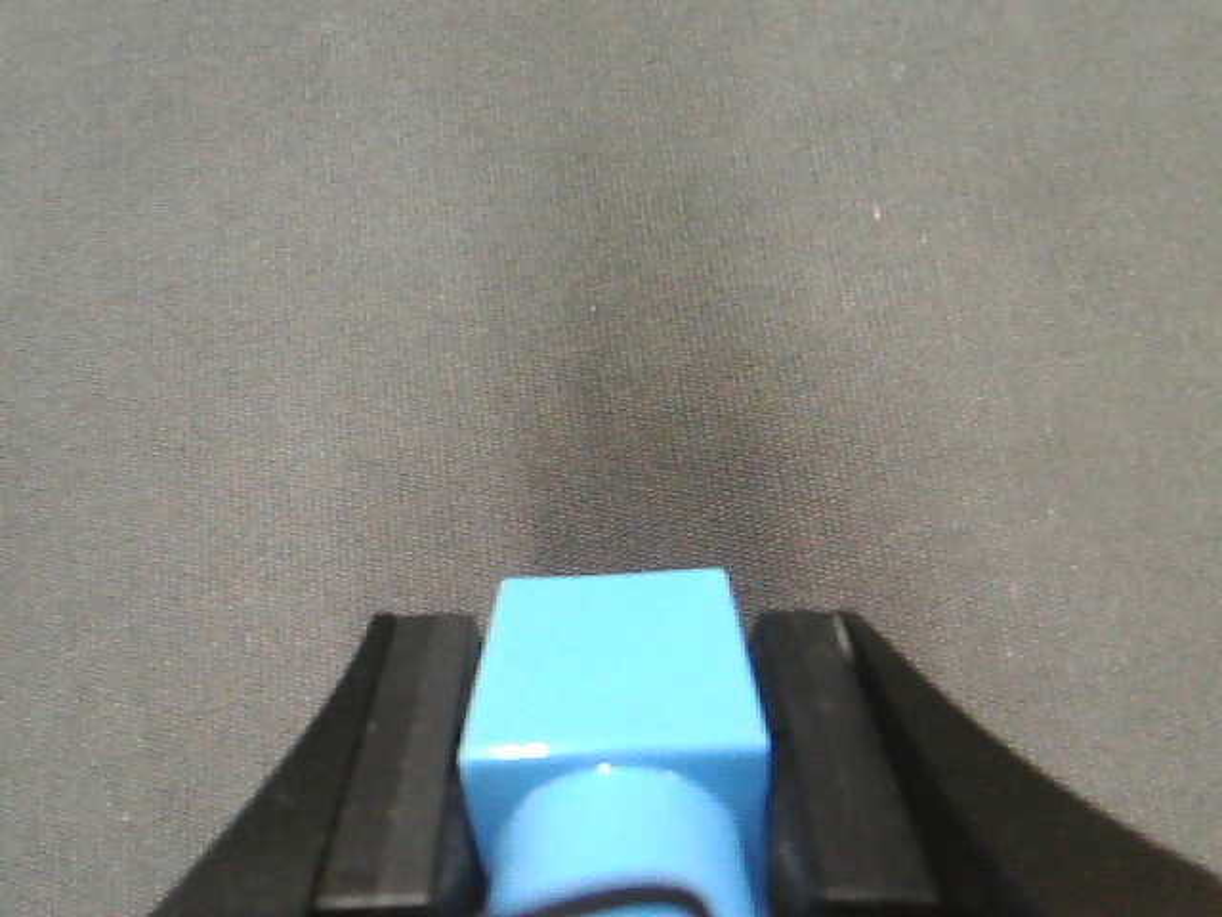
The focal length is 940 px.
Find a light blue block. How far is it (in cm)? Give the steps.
Location: (613, 682)
Opposite edges: (463, 743), (766, 743)
Size in the image = 766 - 463 = 303 px
True size ≈ 2.7 cm
Distance = focal length · true size / size in the image = 940 · 2.7 / 303 = 8.4 cm
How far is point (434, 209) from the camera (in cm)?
30.6
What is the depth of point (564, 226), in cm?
30.1
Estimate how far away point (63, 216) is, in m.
0.32
